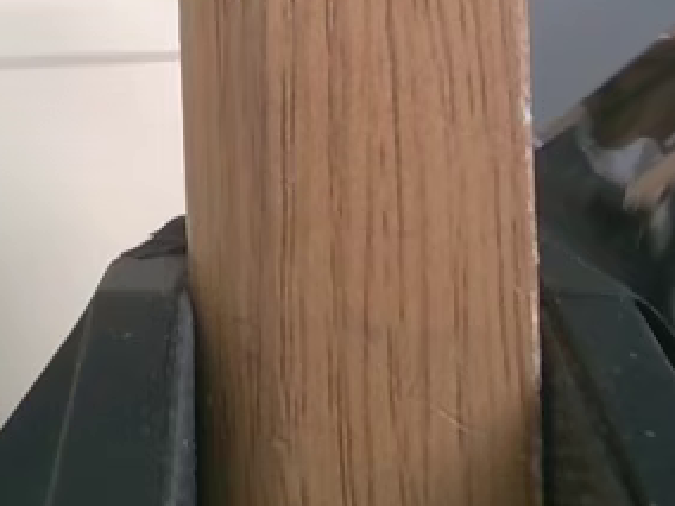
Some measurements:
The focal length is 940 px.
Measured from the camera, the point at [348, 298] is 7 centimeters away.
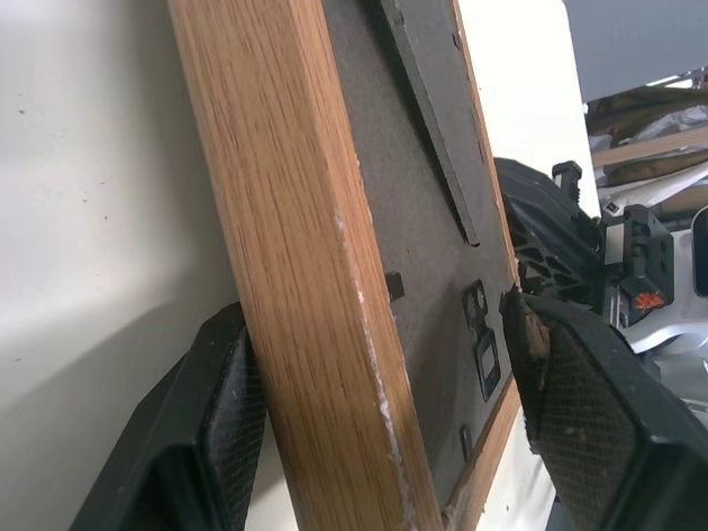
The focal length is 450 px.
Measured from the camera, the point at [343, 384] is 7 centimeters away.
